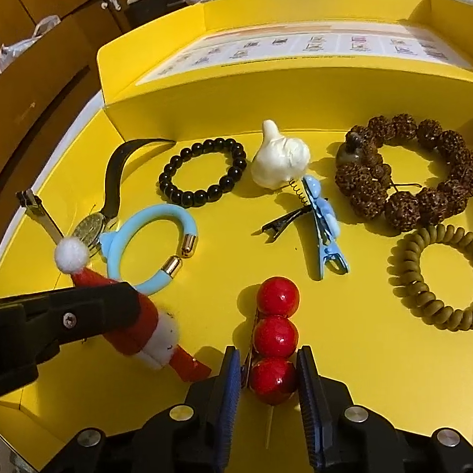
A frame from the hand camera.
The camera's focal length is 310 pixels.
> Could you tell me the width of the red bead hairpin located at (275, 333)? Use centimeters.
1.9 cm
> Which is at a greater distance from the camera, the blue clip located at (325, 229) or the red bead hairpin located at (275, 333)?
The blue clip
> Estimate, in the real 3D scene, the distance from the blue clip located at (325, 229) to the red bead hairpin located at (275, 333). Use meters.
0.059 m
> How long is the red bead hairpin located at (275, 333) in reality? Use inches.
2.2 in
